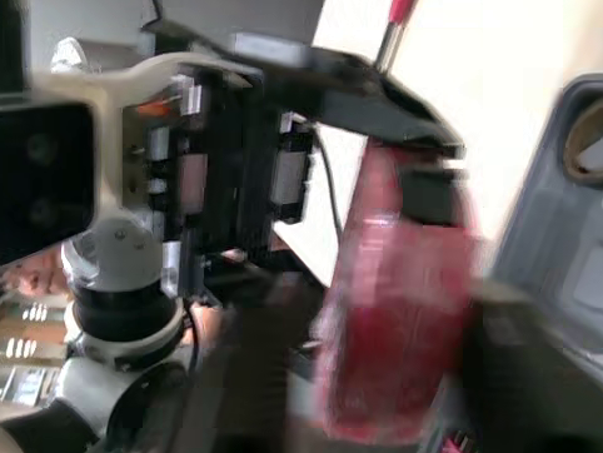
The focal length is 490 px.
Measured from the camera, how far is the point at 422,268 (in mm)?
78

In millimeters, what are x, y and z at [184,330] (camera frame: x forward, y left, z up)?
(329, 77, -69)

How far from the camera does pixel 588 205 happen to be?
213 mm

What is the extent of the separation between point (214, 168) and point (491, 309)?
0.331 ft

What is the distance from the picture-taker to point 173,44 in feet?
0.649

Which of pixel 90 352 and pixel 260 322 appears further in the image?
pixel 90 352

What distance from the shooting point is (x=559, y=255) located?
0.222 meters

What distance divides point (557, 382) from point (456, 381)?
17 millimetres

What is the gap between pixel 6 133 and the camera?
0.118 metres

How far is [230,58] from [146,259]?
0.527 ft

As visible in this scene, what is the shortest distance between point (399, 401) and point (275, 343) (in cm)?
2.8

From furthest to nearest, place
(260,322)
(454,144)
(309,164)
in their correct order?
(309,164) → (454,144) → (260,322)

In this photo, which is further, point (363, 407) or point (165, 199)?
point (165, 199)

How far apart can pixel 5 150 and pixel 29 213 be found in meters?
0.017

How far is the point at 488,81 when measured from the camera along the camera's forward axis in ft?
0.999

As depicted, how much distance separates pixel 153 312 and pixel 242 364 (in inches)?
9.75

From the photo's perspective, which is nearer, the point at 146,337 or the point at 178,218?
the point at 178,218

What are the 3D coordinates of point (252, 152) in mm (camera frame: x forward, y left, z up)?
(159, 15, 24)

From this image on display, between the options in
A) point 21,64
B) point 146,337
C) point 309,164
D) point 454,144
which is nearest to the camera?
point 454,144

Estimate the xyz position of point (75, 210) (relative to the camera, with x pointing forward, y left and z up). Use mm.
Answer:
(139, 62, 4)

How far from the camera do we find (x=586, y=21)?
242 mm

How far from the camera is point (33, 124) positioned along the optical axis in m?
0.123

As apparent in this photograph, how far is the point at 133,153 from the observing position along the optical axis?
0.149 meters
